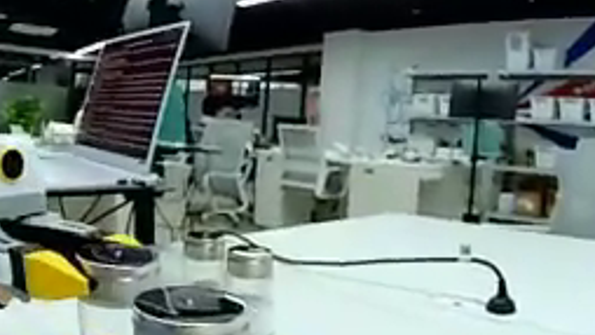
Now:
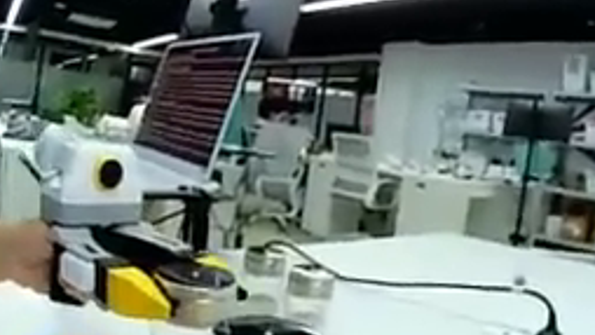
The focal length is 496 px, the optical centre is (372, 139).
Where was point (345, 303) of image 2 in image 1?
[291, 284]
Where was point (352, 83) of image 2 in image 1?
[296, 75]
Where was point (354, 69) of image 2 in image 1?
[297, 61]
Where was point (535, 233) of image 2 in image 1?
[488, 211]
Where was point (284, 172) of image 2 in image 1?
[231, 167]
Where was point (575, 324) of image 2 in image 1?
[526, 290]
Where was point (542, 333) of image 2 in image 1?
[493, 301]
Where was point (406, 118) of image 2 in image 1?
[351, 106]
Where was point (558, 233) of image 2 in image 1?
[511, 209]
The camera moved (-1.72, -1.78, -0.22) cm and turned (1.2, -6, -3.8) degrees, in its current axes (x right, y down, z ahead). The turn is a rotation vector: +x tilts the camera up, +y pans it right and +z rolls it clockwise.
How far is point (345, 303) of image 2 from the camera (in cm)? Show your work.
Same point in image 1: (291, 284)
Lens distortion: too large to triangulate
Depth ≈ 65.5 cm
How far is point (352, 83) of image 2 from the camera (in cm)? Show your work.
Same point in image 1: (296, 75)
Lens distortion: small
With the camera's turn undone = (296, 75) rotated by (-1.2, 6, 3.8) degrees = (353, 83)
Shift in x = 353 - 352 = 1 px, too small to triangulate
Depth ≈ 607.0 cm
